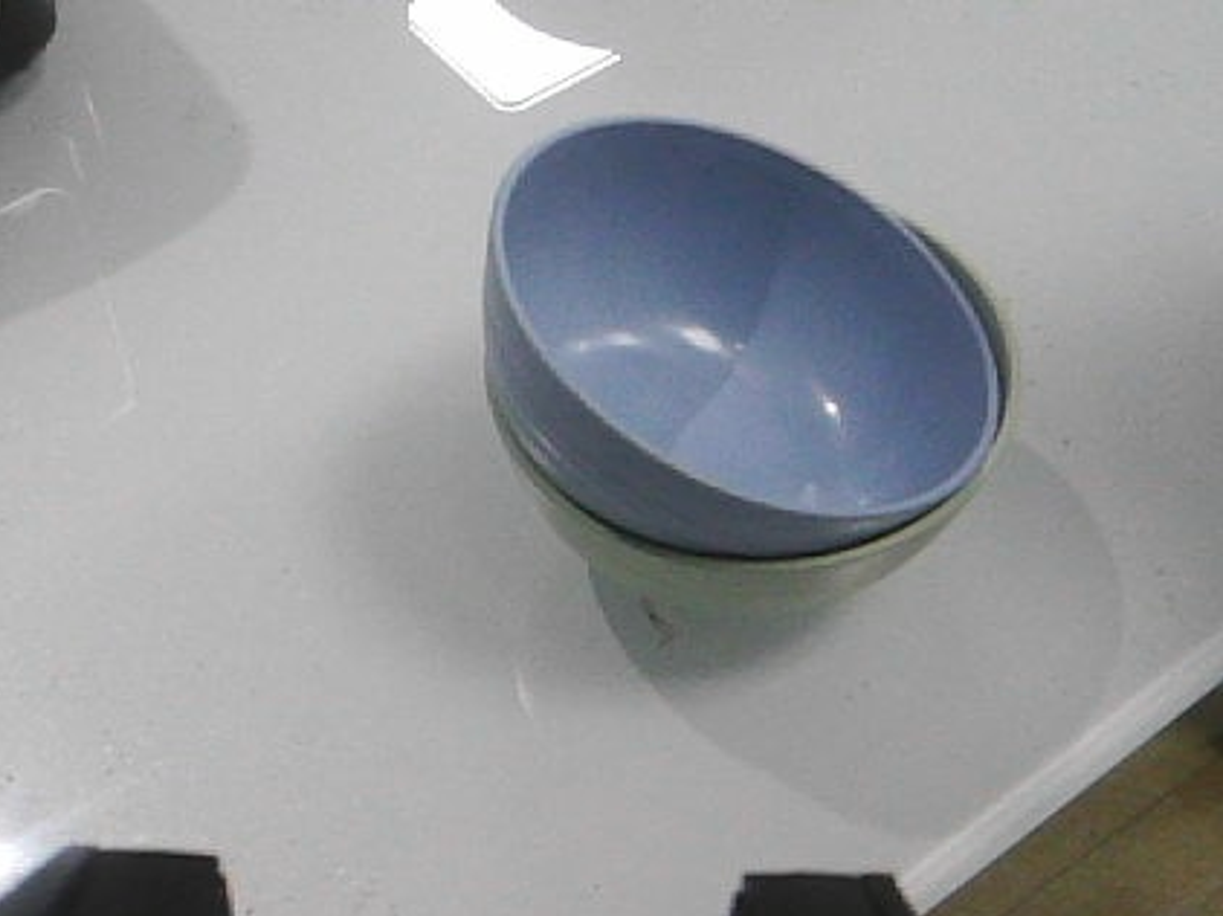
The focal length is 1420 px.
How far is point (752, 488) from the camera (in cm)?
40.2
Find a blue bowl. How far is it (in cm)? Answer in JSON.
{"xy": [740, 363], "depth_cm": 42.0}
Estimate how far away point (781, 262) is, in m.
0.411
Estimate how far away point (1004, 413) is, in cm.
35.5
